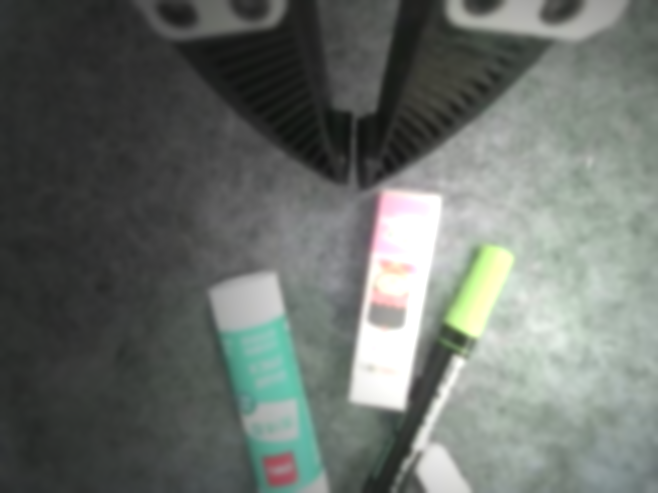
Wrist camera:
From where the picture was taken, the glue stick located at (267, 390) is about 13 cm away.
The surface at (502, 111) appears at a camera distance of 13 cm.
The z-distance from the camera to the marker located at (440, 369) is 13 cm.
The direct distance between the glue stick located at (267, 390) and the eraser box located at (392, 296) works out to 4 cm.
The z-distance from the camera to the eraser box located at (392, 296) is 12 cm.
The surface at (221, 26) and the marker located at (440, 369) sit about 10 cm from each other.
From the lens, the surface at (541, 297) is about 13 cm away.
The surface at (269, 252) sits 14 cm from the camera.
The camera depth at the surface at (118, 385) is 15 cm.
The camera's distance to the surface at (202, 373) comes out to 14 cm.
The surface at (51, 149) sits 14 cm from the camera.
